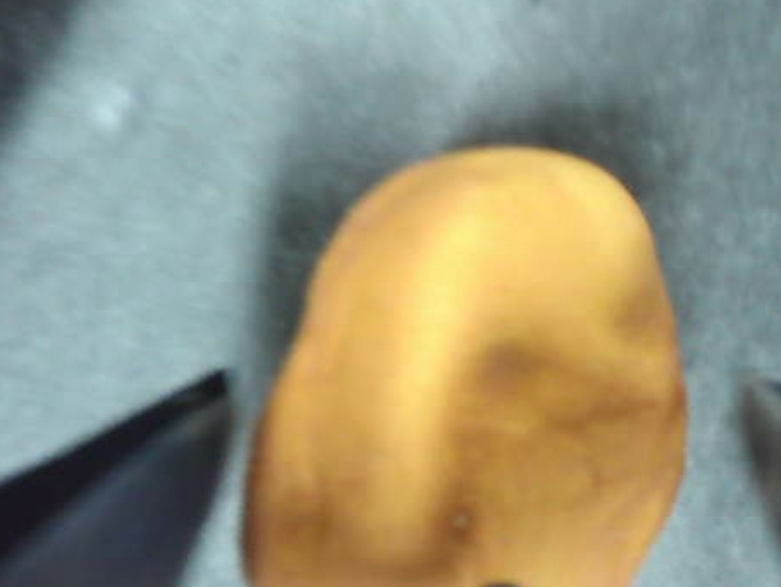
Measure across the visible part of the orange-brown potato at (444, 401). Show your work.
Physical span: about 5.9 cm
Opposite edges: (270, 401), (683, 401)
Apparent span = 683 - 270 = 413 px
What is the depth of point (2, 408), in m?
0.156
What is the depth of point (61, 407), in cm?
15.5
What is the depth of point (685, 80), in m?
0.152
